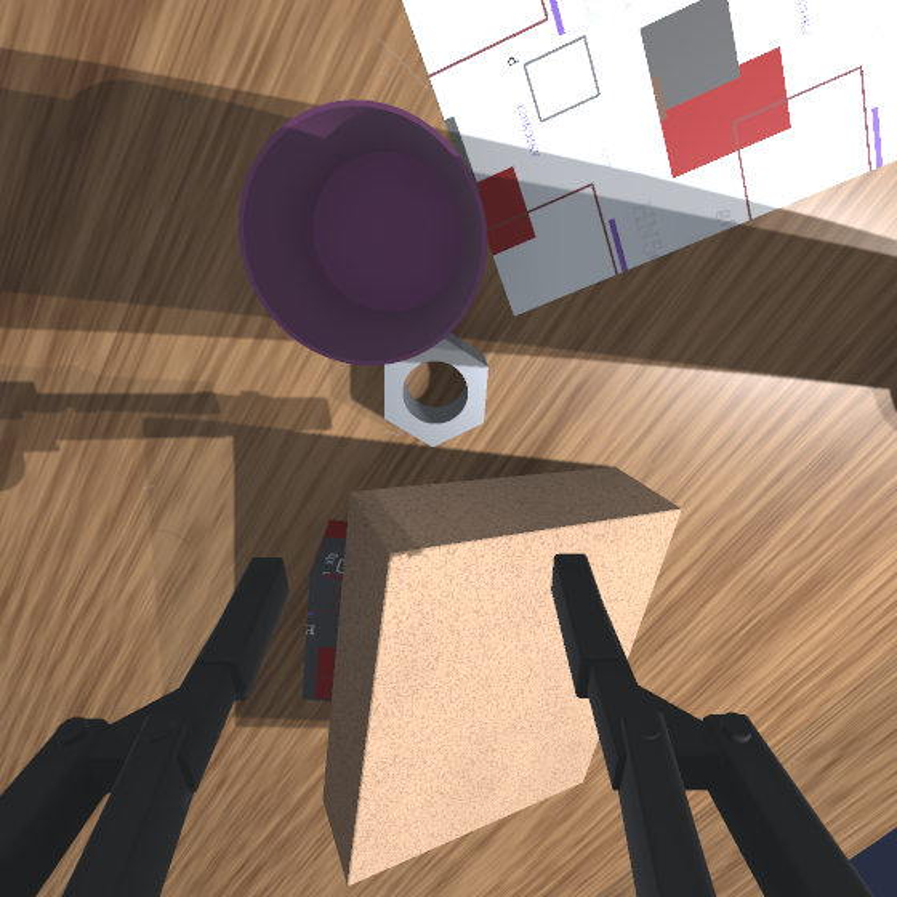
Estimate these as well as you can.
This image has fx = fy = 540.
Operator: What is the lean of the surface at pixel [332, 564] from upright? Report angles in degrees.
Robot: 0 degrees
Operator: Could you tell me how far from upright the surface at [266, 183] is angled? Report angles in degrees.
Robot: 0 degrees
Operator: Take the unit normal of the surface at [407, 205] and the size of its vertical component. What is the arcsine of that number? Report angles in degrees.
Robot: 90 degrees
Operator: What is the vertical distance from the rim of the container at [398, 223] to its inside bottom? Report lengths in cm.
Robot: 6.7cm
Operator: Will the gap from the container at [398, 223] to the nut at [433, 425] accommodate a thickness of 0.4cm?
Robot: yes
